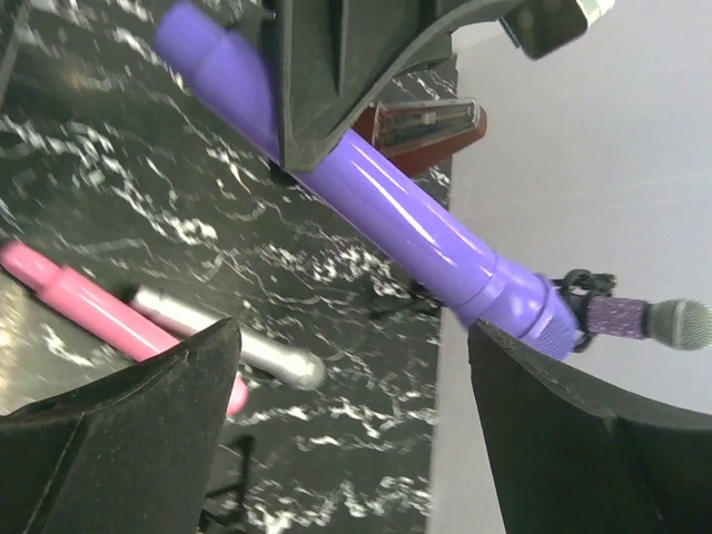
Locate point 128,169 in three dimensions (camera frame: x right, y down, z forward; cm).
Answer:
(-21.1, -9.4, 40.1)

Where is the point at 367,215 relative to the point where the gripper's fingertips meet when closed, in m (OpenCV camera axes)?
(0.006, -0.044, 0.039)

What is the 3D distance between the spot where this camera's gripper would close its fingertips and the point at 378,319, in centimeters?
53.5

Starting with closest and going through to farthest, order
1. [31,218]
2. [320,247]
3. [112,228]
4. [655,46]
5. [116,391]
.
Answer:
[116,391]
[31,218]
[112,228]
[320,247]
[655,46]

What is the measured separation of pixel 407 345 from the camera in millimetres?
736

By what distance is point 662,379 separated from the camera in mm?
598

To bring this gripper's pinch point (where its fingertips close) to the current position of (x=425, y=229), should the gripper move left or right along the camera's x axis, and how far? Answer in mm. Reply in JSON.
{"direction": "right", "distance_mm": 32}

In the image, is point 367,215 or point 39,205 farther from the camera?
point 39,205

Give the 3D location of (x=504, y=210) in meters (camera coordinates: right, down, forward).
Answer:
(0.275, -0.113, 0.809)

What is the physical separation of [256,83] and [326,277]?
434mm

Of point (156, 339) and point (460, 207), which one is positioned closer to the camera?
point (156, 339)

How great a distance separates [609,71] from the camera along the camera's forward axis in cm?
74.2

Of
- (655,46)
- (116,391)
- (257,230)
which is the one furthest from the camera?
(655,46)

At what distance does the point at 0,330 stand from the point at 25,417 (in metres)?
0.333

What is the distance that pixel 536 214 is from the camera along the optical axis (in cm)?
76.8

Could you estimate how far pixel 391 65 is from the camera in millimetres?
170

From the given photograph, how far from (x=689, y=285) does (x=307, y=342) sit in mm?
535

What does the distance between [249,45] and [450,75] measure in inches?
33.42

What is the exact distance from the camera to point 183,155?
0.443 meters

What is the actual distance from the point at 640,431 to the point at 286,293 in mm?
495

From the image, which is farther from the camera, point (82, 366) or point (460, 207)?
point (460, 207)

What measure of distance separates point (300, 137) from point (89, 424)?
0.416ft

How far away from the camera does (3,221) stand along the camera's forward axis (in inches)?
12.90

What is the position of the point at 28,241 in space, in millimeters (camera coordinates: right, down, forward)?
(-258, -23, 339)

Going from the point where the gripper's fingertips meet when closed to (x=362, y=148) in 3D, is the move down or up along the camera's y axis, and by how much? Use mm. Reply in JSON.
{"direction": "up", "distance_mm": 71}

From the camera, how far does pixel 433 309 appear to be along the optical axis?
80.7 centimetres

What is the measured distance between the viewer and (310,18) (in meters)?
0.160
